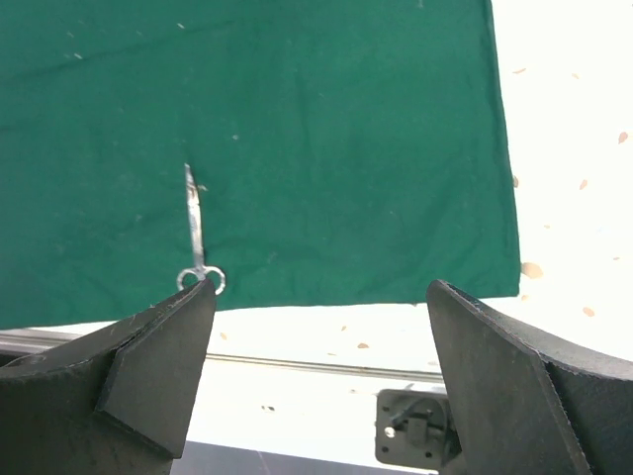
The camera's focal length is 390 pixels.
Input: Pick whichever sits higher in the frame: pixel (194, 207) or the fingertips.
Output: Pixel (194, 207) is higher in the frame.
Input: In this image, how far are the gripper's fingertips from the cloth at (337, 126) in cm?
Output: About 25.8 cm from the cloth.
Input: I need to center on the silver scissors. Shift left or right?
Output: Left, that's it.
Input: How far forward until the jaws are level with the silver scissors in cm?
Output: 15.5 cm or so.
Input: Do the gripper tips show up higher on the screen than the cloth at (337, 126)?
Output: No.
